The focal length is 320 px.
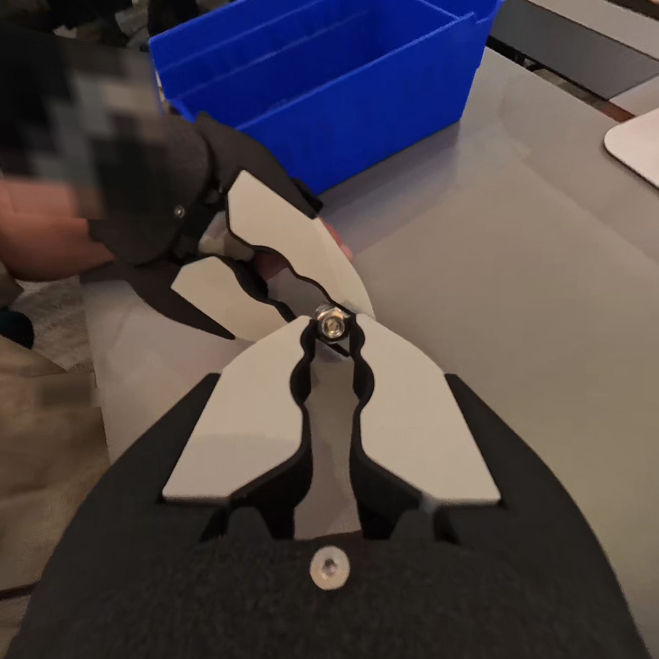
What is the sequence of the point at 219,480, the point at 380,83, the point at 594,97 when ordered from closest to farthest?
the point at 219,480 → the point at 380,83 → the point at 594,97

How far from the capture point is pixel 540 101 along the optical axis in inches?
14.82

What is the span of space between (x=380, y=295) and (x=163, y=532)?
253 millimetres

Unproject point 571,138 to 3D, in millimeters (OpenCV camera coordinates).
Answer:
(251, -197, 343)

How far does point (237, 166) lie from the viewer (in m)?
0.153

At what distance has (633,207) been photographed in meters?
0.292

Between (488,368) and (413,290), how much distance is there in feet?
0.296

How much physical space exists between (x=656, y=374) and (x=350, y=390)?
0.218 metres

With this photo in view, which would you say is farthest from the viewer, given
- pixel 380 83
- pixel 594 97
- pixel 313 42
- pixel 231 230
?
pixel 313 42

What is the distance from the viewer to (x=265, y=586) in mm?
45

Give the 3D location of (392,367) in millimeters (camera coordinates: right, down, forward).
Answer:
(19, 12, 97)

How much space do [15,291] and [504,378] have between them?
46.3 centimetres

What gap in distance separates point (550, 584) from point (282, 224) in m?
0.147

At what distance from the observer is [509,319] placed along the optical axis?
0.854 feet

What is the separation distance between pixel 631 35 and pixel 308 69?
0.398m

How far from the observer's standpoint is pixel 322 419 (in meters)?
0.244

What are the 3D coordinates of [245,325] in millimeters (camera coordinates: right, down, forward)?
(-41, -1, 157)

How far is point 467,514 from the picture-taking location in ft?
0.191

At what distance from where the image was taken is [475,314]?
0.267 metres

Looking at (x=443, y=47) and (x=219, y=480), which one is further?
(x=443, y=47)

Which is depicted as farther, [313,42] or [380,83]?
[313,42]

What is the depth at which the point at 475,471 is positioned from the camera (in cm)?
6.6

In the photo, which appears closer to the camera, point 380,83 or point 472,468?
point 472,468
